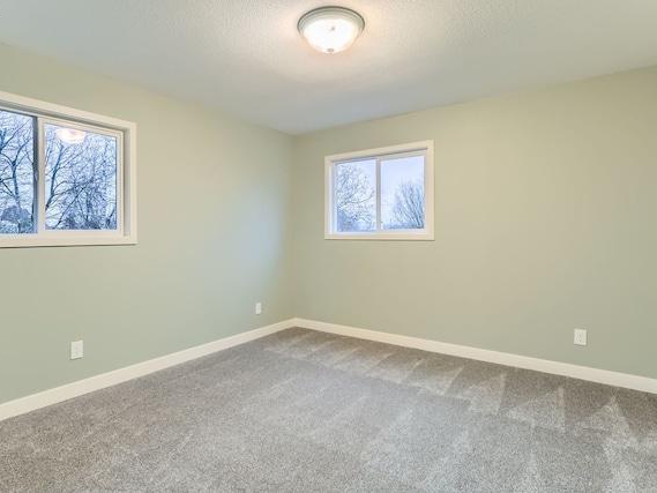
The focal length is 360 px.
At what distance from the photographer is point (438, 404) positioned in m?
2.47

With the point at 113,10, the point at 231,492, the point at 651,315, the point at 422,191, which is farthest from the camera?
the point at 422,191

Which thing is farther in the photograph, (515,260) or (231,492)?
(515,260)

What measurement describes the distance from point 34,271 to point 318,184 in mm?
2854

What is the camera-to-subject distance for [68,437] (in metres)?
1.99

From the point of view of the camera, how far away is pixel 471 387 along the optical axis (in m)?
2.76

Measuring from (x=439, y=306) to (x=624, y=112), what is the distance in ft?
6.80

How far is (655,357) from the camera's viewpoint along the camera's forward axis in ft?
8.83

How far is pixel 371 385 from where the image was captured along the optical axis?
9.16 feet

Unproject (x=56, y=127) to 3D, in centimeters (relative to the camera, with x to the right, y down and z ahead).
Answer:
(-193, -84, 250)

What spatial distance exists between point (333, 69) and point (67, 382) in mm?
2912

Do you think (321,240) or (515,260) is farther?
(321,240)

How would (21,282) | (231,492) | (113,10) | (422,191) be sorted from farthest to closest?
(422,191)
(21,282)
(113,10)
(231,492)

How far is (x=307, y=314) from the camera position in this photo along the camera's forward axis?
14.6ft

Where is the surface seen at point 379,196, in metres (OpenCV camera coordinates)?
(0.55, -0.54, 3.98)

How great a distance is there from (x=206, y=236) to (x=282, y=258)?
3.71 feet

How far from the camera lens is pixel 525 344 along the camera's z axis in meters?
3.15

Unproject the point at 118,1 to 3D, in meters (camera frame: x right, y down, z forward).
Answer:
(-1.07, -1.25, 1.81)

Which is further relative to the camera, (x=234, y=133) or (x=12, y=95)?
(x=234, y=133)

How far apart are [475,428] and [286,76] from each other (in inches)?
106

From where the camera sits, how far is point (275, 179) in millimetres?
4256

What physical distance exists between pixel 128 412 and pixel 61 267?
1.11 metres

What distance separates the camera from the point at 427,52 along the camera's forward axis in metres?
2.41
